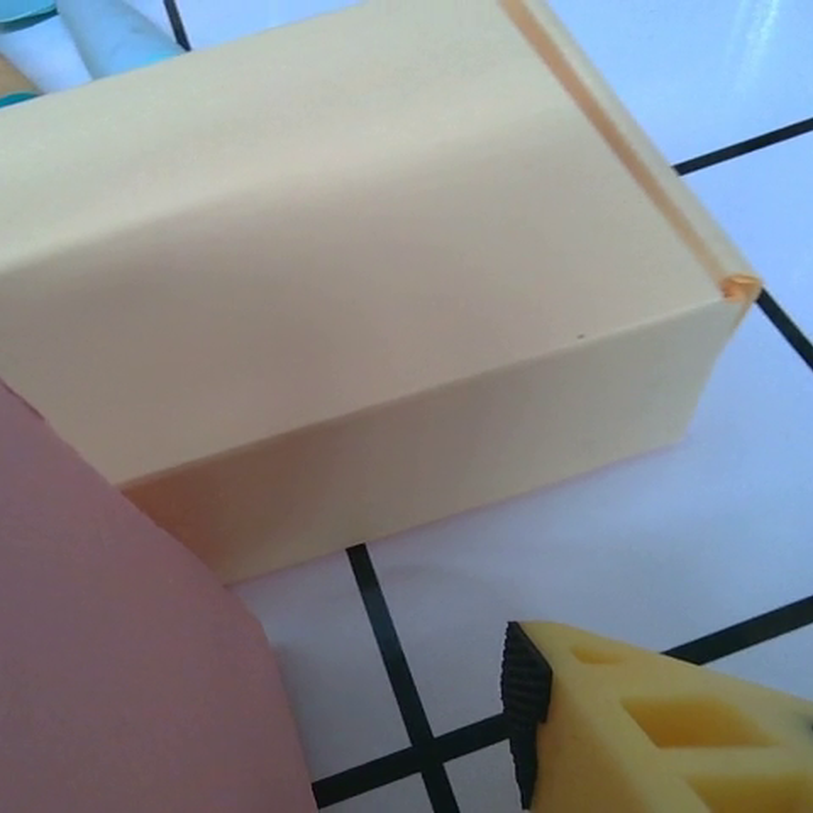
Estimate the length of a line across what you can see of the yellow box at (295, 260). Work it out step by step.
Actual span ≈ 10.7 cm
Edges: (229, 45), (380, 535)
Span in pixels = √((380 − 229)² + (535 − 45)²) = 513 px
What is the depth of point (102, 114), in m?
0.137
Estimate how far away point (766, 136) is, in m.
0.165
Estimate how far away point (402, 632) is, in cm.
12.0
